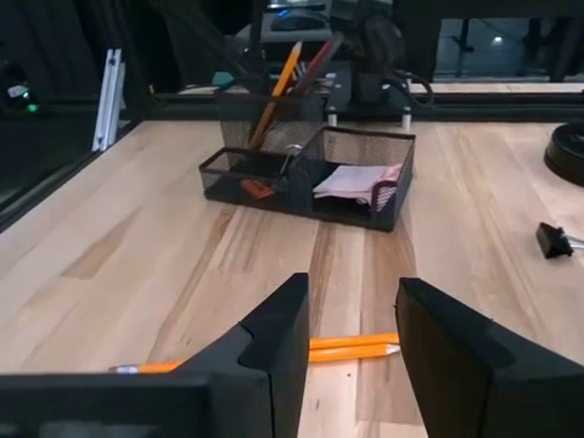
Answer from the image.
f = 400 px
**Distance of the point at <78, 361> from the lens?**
The camera sees the point at <78, 361> at a depth of 10.7 inches.

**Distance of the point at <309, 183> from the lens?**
The camera sees the point at <309, 183> at a depth of 14.8 inches.

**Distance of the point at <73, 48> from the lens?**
The camera sees the point at <73, 48> at a depth of 25.9 inches.

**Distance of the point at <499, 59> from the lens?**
The camera sees the point at <499, 59> at a depth of 120.9 inches.

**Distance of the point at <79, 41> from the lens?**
The camera sees the point at <79, 41> at a depth of 25.2 inches.

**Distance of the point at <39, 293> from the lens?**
The camera sees the point at <39, 293> at a depth of 13.1 inches.

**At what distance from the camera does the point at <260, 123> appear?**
The point at <260, 123> has a depth from the camera of 16.4 inches.

